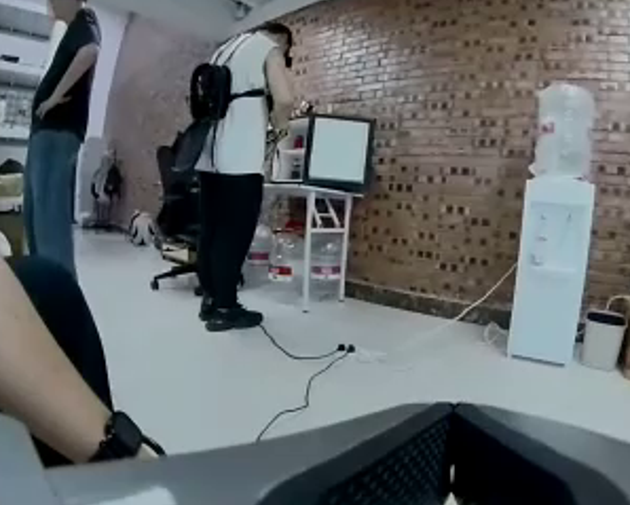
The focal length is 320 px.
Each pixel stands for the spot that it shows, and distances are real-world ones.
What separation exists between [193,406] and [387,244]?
1.499m

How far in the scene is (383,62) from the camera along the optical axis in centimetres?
205.4

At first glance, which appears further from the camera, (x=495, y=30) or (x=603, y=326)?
(x=495, y=30)

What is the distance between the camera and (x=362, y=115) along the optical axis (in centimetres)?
220.1

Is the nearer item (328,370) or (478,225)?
(328,370)

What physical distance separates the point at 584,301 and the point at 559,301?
43.4 cm

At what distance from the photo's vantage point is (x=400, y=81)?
1.966 metres

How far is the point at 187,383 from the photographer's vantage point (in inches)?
46.08

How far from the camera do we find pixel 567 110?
38.72 inches

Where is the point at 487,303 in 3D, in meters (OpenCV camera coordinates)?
(0.967, 0.306, 1.641)

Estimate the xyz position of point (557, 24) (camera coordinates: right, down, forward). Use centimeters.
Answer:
(122.7, -135.6, 120.7)

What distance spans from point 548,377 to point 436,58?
6.466ft

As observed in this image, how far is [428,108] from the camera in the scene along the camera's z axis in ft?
6.016

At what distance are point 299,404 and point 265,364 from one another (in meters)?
0.327

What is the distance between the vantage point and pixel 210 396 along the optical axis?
1087 mm

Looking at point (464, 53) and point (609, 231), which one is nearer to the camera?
point (609, 231)

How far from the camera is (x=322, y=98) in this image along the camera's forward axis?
97.22 inches
